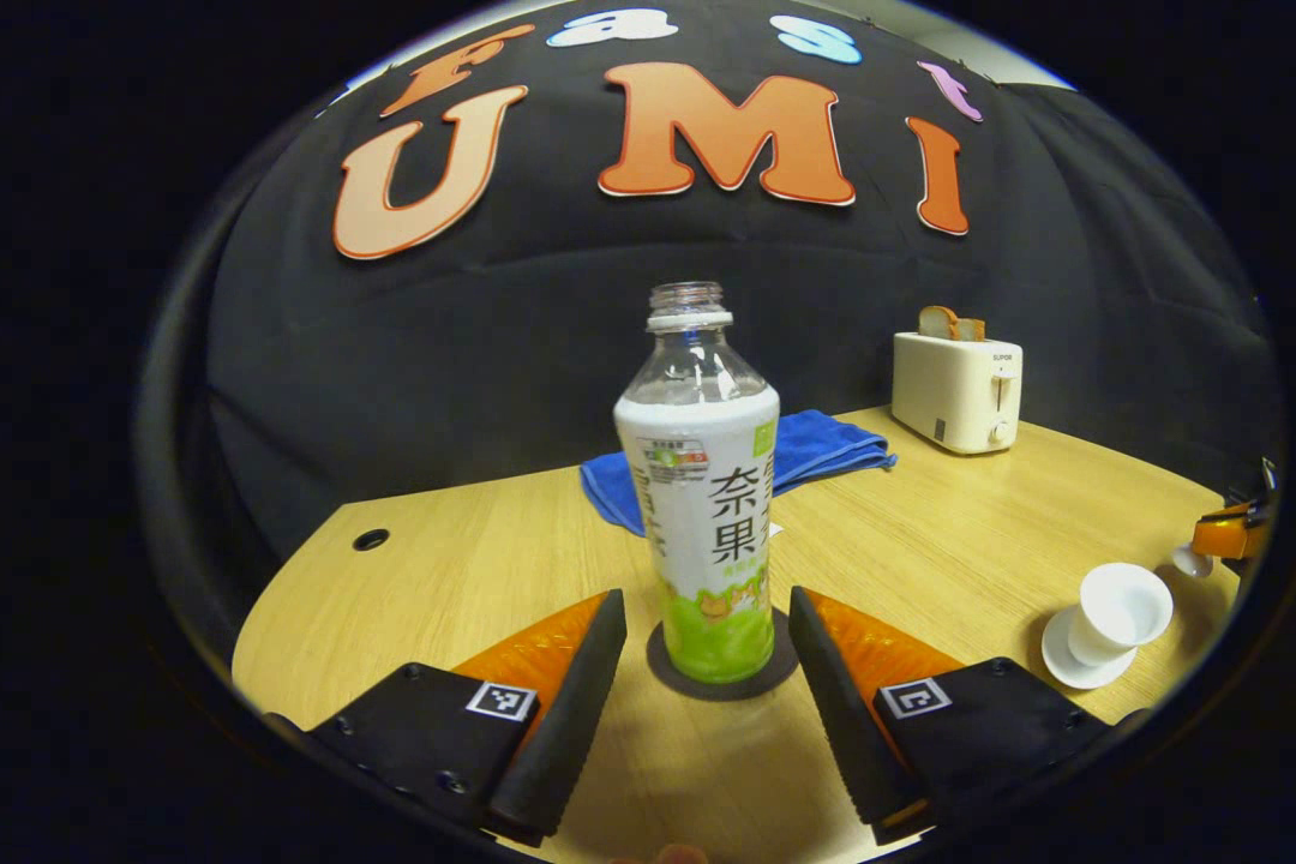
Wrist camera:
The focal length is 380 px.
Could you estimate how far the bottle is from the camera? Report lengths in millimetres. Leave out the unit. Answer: 114
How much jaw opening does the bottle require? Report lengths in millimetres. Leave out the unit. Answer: 48
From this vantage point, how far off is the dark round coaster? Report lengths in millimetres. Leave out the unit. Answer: 177
